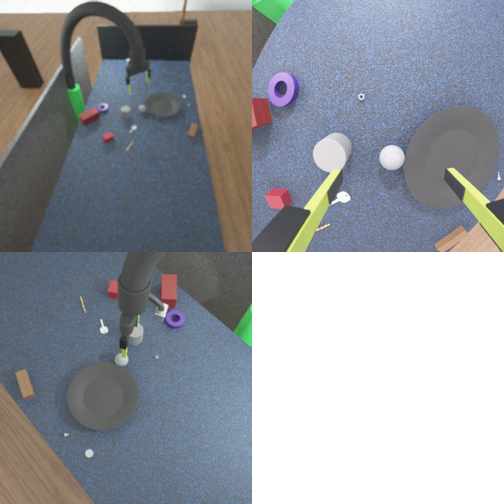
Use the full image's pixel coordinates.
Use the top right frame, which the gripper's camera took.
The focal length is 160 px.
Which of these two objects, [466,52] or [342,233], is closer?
[466,52]

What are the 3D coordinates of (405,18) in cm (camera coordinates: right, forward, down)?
(5.0, 24.5, -20.5)

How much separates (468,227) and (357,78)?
464 mm

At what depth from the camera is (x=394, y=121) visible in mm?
274

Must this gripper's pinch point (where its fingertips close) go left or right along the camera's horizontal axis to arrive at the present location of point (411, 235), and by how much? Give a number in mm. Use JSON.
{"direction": "right", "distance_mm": 63}

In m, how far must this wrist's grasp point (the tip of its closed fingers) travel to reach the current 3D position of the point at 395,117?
0.15

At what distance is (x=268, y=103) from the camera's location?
0.27 meters

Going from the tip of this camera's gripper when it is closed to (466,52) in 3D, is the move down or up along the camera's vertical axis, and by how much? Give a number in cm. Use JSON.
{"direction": "up", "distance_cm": 19.4}

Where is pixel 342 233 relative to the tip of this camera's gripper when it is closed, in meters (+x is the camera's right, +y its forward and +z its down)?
(-0.105, 0.175, 0.217)

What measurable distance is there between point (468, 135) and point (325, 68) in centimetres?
30.2

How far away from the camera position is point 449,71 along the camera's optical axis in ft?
0.85

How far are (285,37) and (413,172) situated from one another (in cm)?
37.2

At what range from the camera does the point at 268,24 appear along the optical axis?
1.108 ft

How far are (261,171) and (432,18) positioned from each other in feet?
1.66

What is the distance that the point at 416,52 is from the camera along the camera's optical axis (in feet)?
0.84

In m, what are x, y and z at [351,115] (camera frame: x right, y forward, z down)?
(-0.046, 0.272, -0.018)

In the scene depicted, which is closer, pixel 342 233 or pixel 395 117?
pixel 395 117

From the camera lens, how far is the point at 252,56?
358 millimetres

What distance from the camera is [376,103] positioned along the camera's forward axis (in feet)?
0.88

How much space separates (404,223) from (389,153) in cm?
19.9

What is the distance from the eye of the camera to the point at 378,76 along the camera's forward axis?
262mm

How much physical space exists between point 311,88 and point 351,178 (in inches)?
7.36

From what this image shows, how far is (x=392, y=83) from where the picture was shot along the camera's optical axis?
26.4 cm

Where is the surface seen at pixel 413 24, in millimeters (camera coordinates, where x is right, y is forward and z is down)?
(65, 247, -193)
